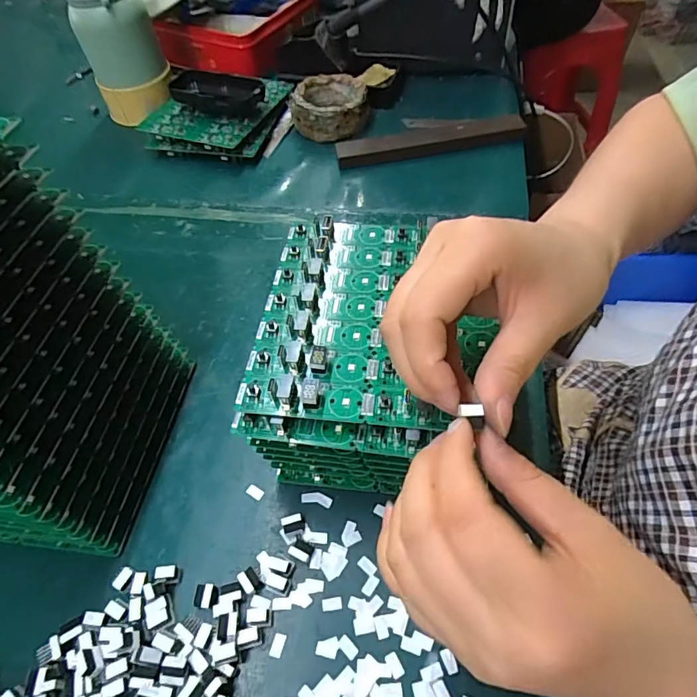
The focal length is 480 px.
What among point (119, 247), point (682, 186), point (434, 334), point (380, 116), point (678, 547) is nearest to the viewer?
point (434, 334)

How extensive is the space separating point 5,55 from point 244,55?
21.22 inches

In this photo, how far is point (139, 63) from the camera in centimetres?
55.9

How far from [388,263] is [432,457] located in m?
0.159

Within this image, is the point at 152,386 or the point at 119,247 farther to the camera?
the point at 119,247

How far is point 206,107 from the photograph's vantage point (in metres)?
0.549

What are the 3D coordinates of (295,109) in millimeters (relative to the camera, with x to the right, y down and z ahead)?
(-61, -275, 550)

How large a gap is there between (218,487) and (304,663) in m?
0.118

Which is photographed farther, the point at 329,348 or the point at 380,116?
the point at 380,116

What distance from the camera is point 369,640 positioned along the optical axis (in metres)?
0.263

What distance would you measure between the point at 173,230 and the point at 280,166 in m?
0.141

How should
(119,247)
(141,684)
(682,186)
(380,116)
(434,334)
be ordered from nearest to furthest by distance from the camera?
(434,334)
(141,684)
(682,186)
(119,247)
(380,116)

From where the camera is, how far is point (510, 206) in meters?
0.470

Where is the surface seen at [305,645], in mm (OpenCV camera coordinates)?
(-24, 164, 264)

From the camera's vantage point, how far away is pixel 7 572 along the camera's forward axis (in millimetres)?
297

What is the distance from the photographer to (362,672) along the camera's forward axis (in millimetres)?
254

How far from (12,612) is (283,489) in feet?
0.562

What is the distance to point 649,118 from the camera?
0.322 m

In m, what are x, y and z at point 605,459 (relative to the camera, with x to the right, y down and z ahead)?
(0.193, 0.083, 0.359)

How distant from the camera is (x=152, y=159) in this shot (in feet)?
1.828

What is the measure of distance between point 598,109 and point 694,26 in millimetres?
1137

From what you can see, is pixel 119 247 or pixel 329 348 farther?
pixel 119 247

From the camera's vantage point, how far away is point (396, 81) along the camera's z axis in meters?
0.601
